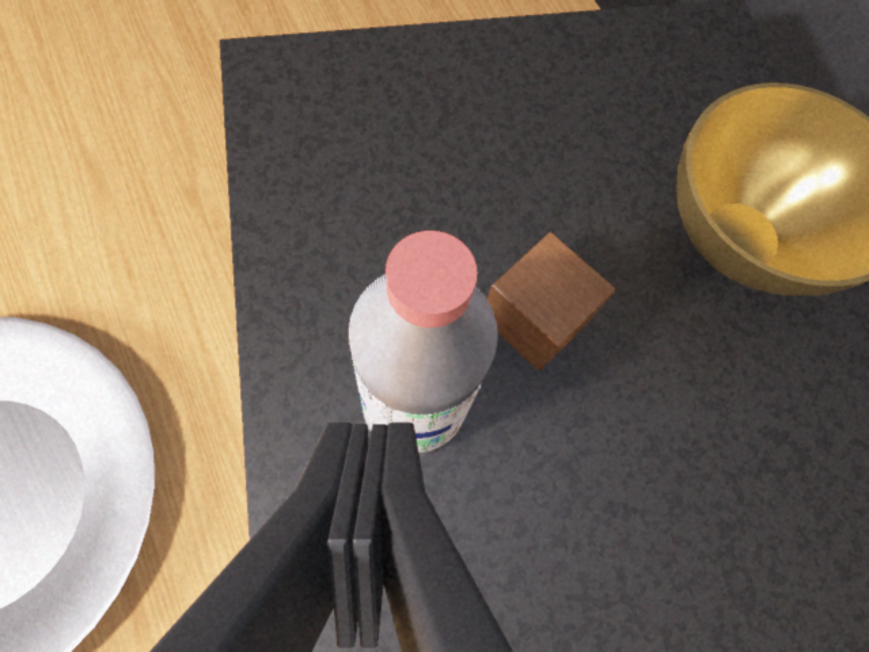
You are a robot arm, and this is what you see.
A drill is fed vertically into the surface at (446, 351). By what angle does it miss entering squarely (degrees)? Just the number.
65
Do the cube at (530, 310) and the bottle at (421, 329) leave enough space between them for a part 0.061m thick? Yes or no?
no
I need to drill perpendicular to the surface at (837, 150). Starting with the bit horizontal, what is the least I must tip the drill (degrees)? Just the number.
22
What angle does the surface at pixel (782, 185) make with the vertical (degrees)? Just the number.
43
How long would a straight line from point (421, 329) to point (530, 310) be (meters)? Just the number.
0.148
